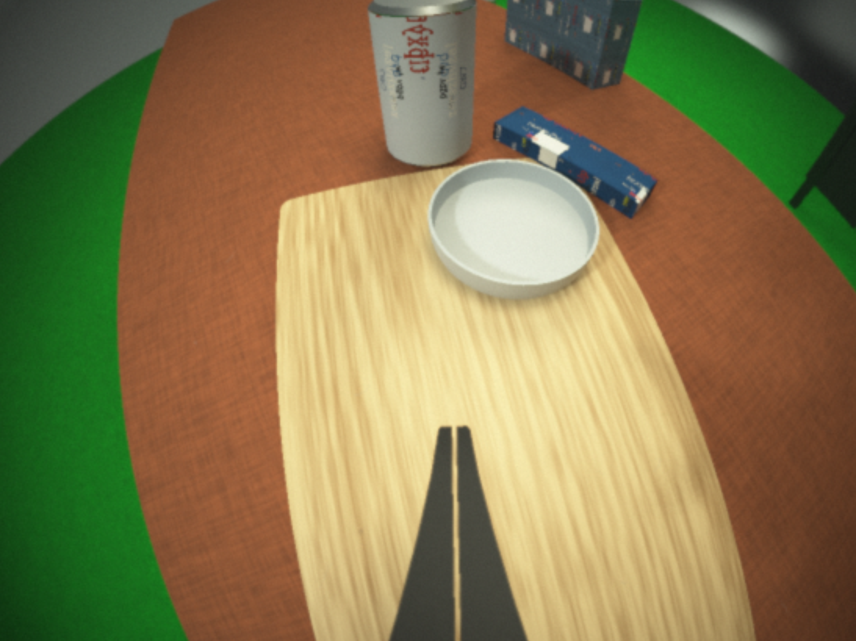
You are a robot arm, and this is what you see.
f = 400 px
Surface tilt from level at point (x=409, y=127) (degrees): 90
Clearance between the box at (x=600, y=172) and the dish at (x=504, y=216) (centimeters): 2.1
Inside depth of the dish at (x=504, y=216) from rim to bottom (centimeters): 1.4
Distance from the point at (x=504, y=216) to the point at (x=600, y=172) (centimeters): 7.9
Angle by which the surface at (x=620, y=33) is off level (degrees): 90
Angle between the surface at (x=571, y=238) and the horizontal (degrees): 0
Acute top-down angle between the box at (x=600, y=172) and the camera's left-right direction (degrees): 44
